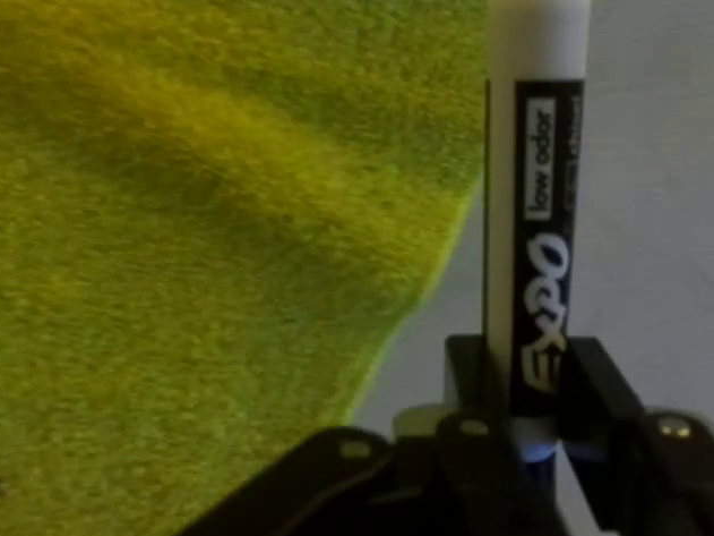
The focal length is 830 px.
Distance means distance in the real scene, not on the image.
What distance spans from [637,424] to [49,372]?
154mm

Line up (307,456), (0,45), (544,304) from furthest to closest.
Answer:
(0,45)
(544,304)
(307,456)

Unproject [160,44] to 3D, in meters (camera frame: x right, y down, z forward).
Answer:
(-0.046, -0.053, 0.198)

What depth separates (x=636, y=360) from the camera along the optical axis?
23.0 cm

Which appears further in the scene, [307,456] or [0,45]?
[0,45]

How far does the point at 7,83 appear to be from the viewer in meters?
0.20

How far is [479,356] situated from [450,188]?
0.221 feet

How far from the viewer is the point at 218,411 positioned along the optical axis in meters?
0.22

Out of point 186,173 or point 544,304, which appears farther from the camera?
point 186,173

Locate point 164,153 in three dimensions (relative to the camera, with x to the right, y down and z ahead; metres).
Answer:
(-0.047, -0.028, 0.204)

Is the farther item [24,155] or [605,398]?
[24,155]

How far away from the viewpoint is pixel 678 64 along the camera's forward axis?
210 mm

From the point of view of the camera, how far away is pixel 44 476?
22.6cm

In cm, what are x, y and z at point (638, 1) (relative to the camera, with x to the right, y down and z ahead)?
(7.0, -6.6, 20.5)

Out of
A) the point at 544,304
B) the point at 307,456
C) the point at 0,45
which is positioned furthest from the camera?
the point at 0,45

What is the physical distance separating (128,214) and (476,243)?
0.09 metres

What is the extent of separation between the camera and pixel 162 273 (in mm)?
213

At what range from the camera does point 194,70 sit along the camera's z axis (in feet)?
0.66

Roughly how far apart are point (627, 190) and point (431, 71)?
6.1 cm

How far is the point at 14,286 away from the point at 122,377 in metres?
0.04

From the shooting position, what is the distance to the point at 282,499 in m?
0.11

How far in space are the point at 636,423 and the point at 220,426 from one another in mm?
127

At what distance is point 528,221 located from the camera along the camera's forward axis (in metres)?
0.14
